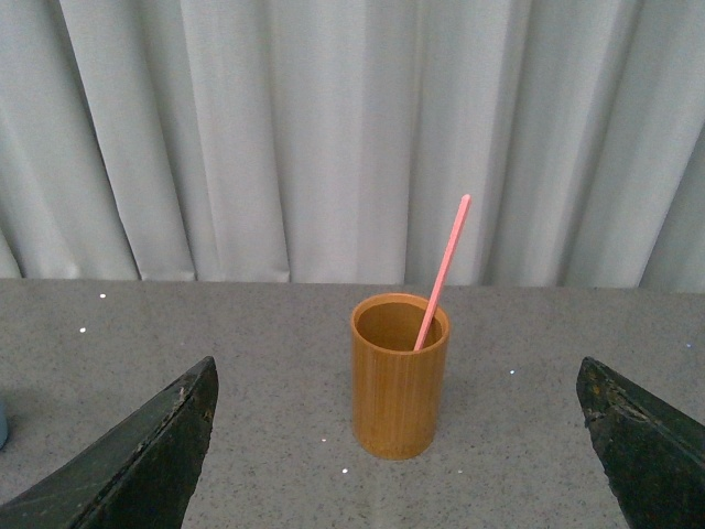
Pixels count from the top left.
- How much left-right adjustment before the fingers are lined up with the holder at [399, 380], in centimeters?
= right by 2.8
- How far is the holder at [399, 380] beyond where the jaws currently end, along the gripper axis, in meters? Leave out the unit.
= 0.181
